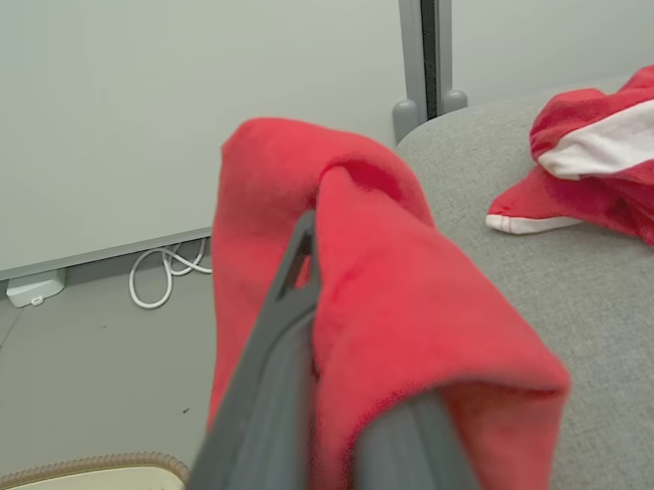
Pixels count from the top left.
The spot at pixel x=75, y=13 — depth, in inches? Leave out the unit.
24.2

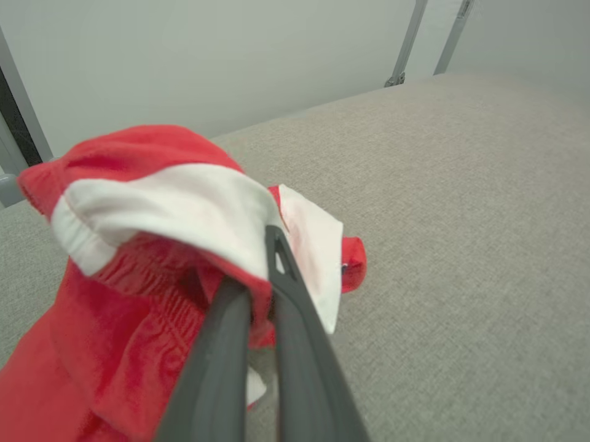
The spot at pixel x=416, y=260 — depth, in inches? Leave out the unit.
8.9

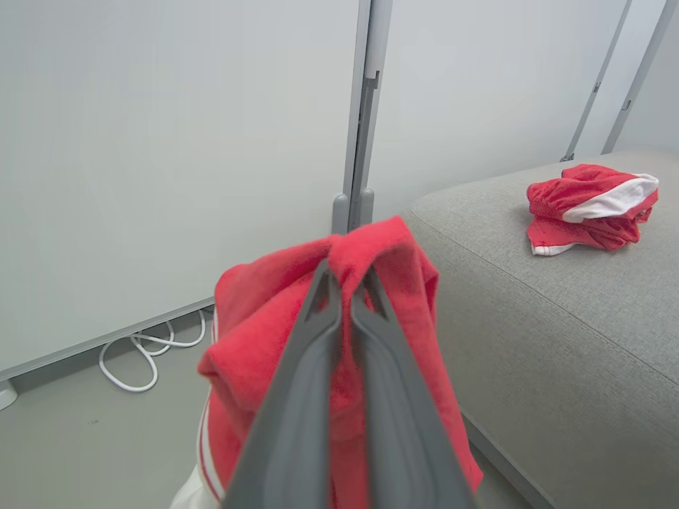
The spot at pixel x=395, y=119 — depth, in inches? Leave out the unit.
30.1

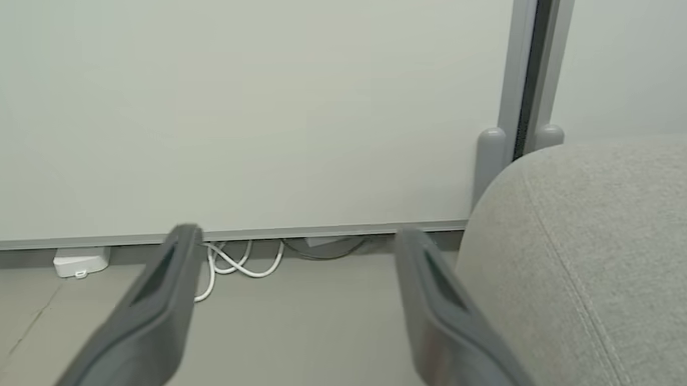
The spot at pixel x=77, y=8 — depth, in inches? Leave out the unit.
24.5

